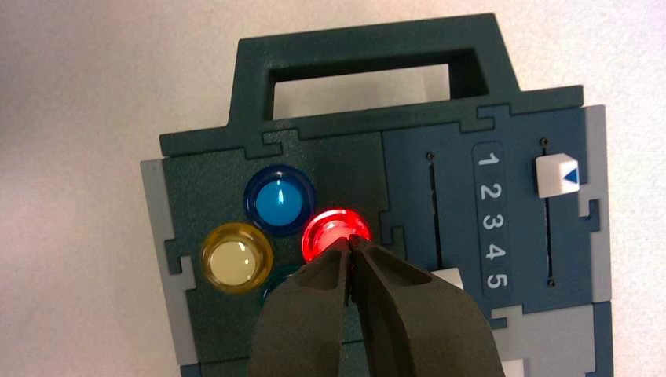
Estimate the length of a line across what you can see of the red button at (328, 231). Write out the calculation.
Physical size: about 3.1 cm
Edge pixels: (301, 241), (363, 219)
Apparent size = sqrt((363 - 301)^2 + (241 - 219)^2) = 66 px
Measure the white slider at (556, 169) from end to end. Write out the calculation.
Physical size: about 1.9 cm
Edge pixels: (555, 153), (559, 195)
Apparent size = sqrt((559 - 555)^2 + (195 - 153)^2) = 42 px
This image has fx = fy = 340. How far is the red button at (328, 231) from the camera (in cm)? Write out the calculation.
Distance = focal length * physical size / apparent size = 340 * 3.1 / 66 = 16.0 cm
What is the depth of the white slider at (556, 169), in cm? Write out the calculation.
Distance = focal length * physical size / apparent size = 340 * 1.9 / 42 = 15.4 cm
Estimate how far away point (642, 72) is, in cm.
24.9
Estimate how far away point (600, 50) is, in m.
0.246
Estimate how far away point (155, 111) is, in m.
0.233
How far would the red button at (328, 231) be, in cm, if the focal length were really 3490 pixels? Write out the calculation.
Distance = focal length * physical size / apparent size = 3490 * 3.1 / 66 = 163.9 cm
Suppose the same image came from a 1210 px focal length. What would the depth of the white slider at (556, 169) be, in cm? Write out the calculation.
Distance = focal length * physical size / apparent size = 1210 * 1.9 / 42 = 54.7 cm
